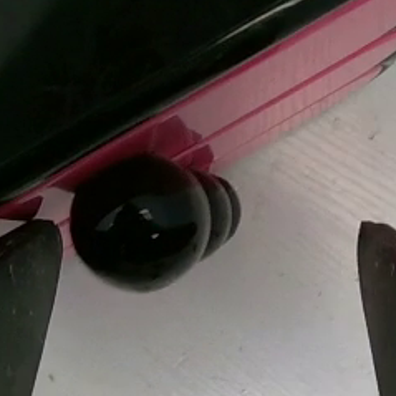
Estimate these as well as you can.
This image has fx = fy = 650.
1. How wide is the round black knob @ (138,226), for grasping purposes (cm)?
Roughly 3.2 cm
2. What is the depth value of the round black knob @ (138,226) (cm)?
Roughly 13.6 cm
